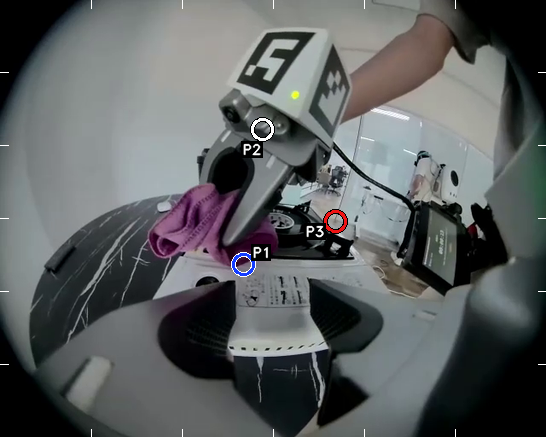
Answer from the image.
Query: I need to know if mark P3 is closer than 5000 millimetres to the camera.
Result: yep
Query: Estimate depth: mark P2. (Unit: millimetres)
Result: 104
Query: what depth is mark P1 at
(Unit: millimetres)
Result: 140
